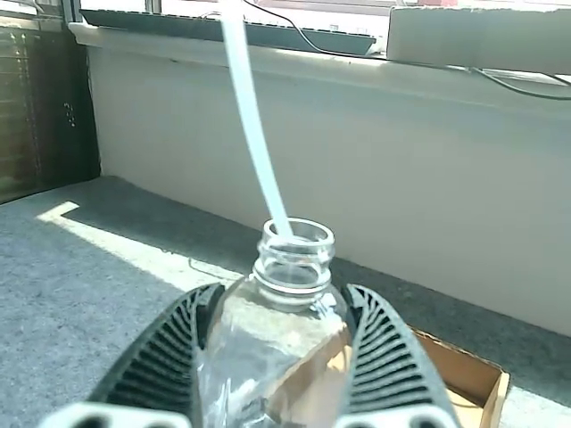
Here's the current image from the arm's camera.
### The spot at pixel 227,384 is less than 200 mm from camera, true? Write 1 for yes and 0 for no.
1

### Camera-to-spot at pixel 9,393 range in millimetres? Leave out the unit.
334

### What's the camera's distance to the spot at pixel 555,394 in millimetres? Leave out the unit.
375

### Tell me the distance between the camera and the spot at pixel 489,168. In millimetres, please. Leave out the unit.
436

